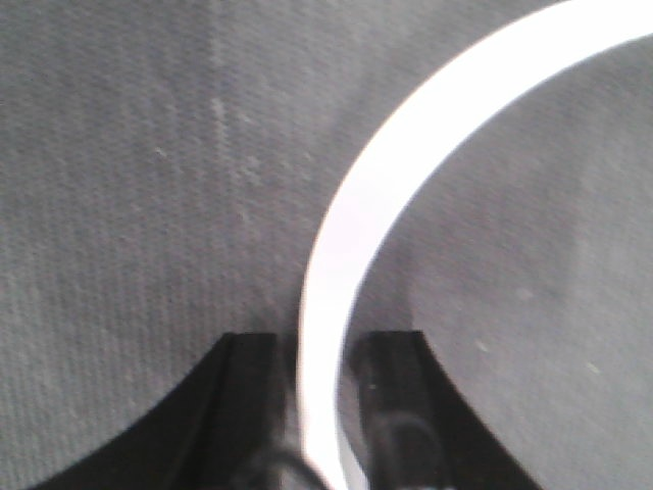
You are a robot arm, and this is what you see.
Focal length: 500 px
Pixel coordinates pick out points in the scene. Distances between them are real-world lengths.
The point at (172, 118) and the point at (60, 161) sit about 27 mm from each other.
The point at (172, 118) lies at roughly 108 mm from the camera.
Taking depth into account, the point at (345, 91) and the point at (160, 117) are 40 mm apart.
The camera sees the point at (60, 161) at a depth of 111 mm.
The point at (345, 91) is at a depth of 106 mm.
